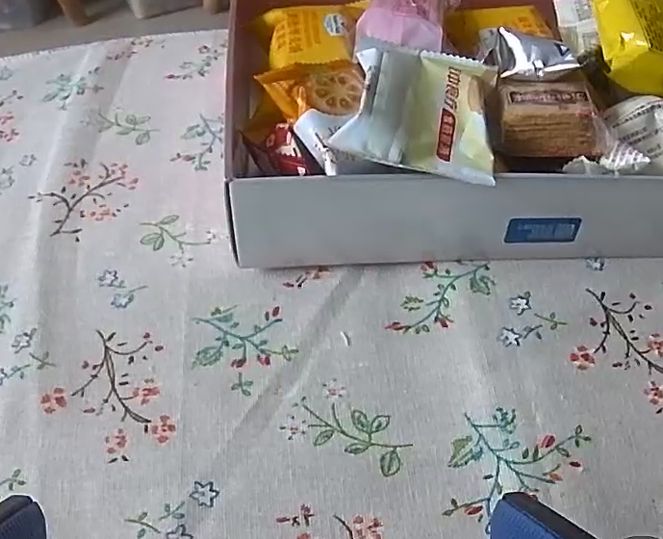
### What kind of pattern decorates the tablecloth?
Floral sprigs and branches

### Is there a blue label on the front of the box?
Yes, there is a blue label on the front of the box.

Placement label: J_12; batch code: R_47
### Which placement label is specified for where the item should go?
The specified placement label is J_12.

### Depth of the floral tablecloth seen at [38, 339] from the viewer? Roughly is fine.
about 0.27 m

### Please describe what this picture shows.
The picture shows an open white box filled with assorted wrapped packets, resting on a light cloth printed with flowers and leaves, with dark blue gripper tips at the lower edge.

